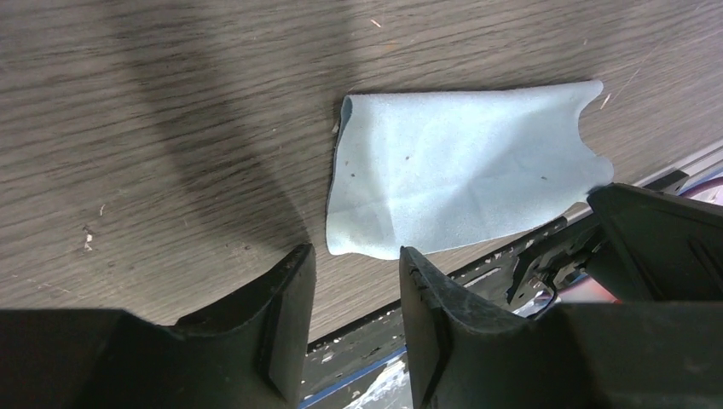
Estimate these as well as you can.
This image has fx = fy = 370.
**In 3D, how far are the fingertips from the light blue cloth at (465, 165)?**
That's about 62 millimeters.

